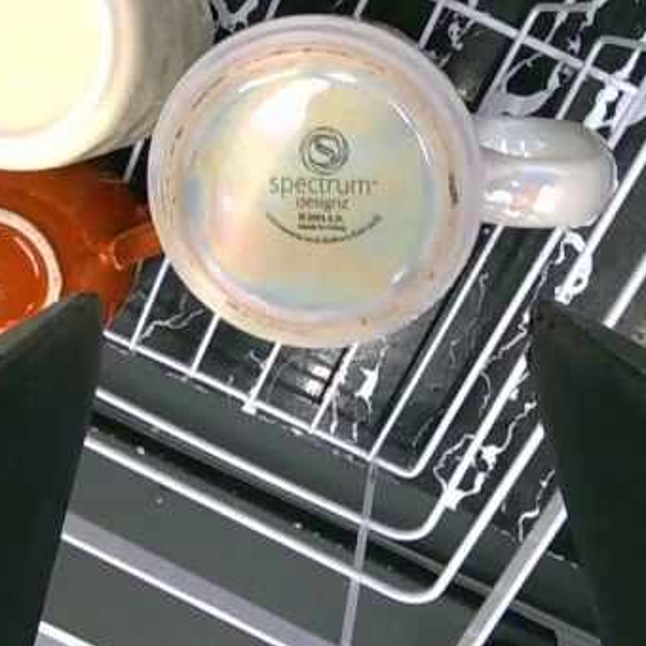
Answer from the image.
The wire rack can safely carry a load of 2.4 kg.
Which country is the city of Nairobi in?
Kenya
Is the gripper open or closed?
The gripper is open.
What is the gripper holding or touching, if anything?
It isn't holding anything.
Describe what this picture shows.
Upside-down mugs, including a shiny pearly one with printing on its base, sit on a white wire rack over a dark, wet surface, with dark gripper fingers at both sides.
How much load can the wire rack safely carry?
2.4 kg
Please estimate the fingertips' distance from the spot @ (322, 173). A rough figure will do.
5 centimetres
